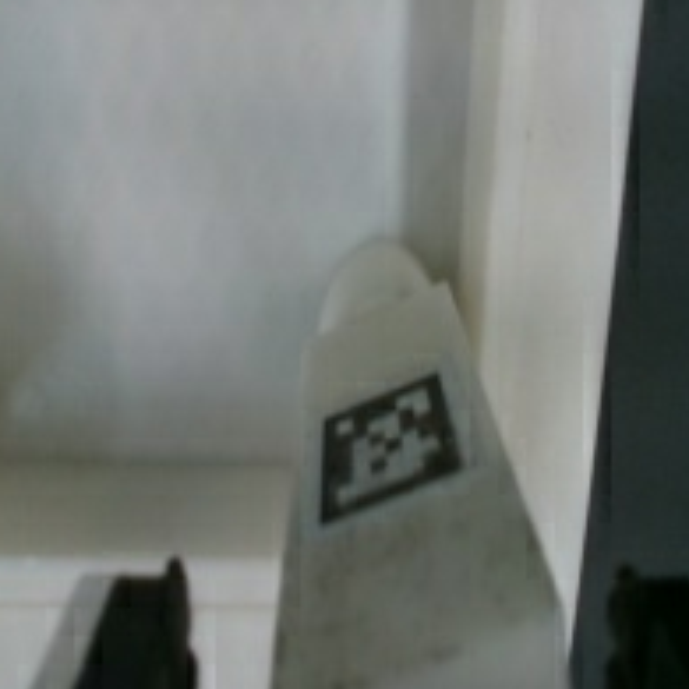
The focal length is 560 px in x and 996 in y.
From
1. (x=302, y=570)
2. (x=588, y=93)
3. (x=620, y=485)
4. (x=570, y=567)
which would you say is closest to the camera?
(x=302, y=570)

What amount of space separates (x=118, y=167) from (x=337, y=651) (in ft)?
0.323

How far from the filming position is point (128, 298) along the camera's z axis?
14.0cm

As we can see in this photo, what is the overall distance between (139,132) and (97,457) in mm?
50

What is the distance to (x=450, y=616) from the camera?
6.1 centimetres

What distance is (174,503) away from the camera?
13.8cm

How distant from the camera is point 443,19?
0.128 meters

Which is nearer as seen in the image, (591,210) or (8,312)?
(591,210)

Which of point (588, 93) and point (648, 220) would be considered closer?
point (588, 93)

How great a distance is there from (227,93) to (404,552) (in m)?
0.086

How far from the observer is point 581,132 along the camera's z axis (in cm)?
10.8

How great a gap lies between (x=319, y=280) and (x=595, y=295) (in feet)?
0.209

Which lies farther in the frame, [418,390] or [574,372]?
[574,372]

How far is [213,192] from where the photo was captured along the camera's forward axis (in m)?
0.136

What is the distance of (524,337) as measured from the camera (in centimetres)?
11.6

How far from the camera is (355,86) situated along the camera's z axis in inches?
5.17

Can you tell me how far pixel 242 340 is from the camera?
5.62 inches

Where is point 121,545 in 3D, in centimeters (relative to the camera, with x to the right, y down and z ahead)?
(-4.9, 2.5, 12.7)

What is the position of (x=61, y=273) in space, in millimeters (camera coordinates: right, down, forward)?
(-69, -10, 139)

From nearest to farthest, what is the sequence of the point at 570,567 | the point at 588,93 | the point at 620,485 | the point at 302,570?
the point at 302,570, the point at 588,93, the point at 570,567, the point at 620,485

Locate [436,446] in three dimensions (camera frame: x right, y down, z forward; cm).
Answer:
(1.3, 0.8, 8.1)

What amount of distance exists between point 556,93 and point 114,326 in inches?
4.22

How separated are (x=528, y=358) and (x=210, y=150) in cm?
7.8
